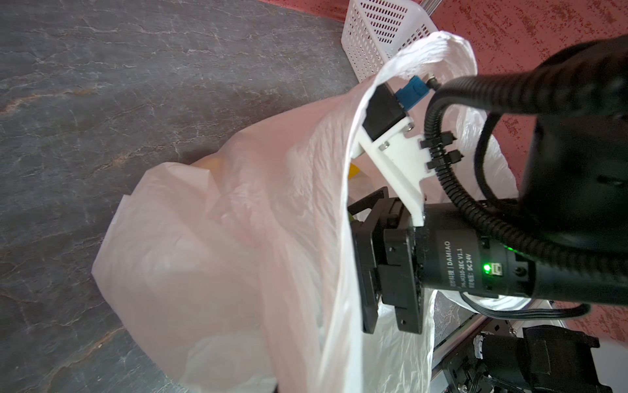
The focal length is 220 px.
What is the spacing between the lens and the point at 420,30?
58.4cm

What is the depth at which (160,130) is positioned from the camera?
0.30 metres

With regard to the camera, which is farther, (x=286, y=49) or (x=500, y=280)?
(x=286, y=49)

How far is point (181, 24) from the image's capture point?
0.38 meters

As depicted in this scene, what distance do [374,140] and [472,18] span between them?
2.387 ft

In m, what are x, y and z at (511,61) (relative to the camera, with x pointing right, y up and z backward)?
(0.484, 0.301, -0.533)

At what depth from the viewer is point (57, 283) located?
21.0 centimetres

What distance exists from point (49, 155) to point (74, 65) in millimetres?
126

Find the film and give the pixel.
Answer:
[203,254]

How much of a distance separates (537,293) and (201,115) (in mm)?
392

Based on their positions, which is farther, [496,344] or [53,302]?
[496,344]

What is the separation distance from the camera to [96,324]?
0.691 ft

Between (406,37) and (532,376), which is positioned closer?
(532,376)

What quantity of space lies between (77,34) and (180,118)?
0.546 feet

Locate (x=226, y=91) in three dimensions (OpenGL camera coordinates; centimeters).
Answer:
(-14.2, 16.0, -36.6)

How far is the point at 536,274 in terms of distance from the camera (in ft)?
0.36

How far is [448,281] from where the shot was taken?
0.428ft

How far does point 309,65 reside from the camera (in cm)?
47.8
